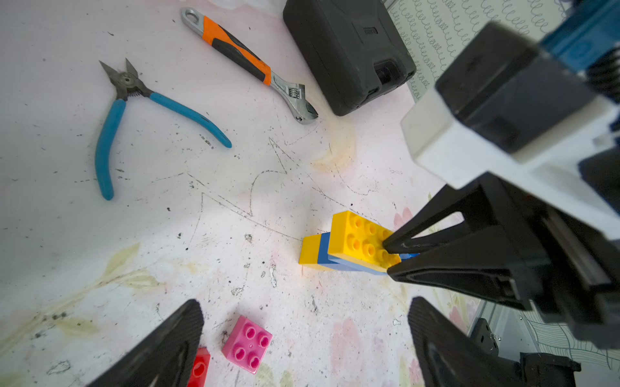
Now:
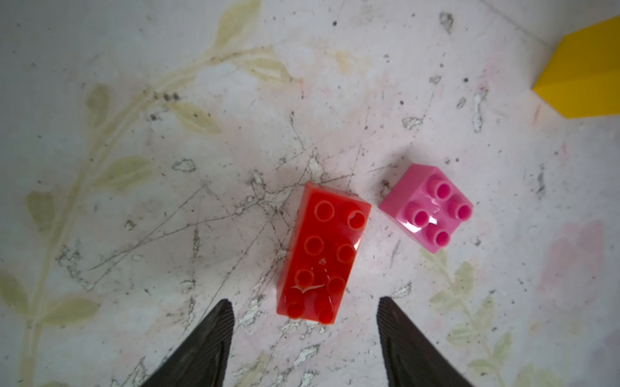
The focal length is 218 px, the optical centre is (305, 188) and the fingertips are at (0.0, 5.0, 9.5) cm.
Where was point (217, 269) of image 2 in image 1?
out of view
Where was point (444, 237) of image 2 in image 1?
[257, 361]
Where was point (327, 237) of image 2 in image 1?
out of view
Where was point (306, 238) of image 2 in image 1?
out of view
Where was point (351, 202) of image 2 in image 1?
[197, 357]
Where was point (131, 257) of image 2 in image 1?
out of view
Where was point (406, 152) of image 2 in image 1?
[236, 309]
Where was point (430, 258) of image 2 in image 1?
[262, 377]
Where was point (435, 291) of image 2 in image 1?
out of view
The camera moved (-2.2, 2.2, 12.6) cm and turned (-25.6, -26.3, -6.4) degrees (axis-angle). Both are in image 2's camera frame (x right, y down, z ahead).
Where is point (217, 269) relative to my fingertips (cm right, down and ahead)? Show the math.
In image 1: out of view, so can't triangulate
Estimated depth ≈ 12.2 cm
Right of the camera ≈ -5.0 cm
Down from the camera ≈ 4.2 cm
From the fingertips = (right, down, depth) - fingertips = (-5.0, 4.2, 12.2) - (0.0, 5.0, 9.5) = (-5.0, -0.8, 2.7) cm
Between the fingers? no
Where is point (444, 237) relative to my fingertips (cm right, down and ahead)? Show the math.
In image 1: (257, 361)
Lens distortion: small
With the camera's turn undone = (257, 361) rotated by (25.6, 26.3, 6.4) degrees = (349, 237)
Disparity in x = 349 - 444 = -95 px
Pixels from centre = 349 - 305 = 44 px
Depth = (focal length × move right - pixels from centre × move ahead) / disparity = (218 × (-2.2) - 44 × 12.6) / (-95) = (-479.6 - 554.4) / (-95) = -1034 / (-95) = 10.9 cm
Right of the camera = (x - centre x) × depth / focal length = (444 - 305) × 10.9 / 218 = 7.0 cm
Down from the camera = (y - centre y) × depth / focal length = (237 - 188) × 10.9 / 218 = 2.5 cm
From the fingertips = (right, down, depth) - fingertips = (7.0, 2.5, 10.9) - (0.0, 5.0, 9.5) = (7.0, -2.5, 1.4) cm
Between the fingers? no
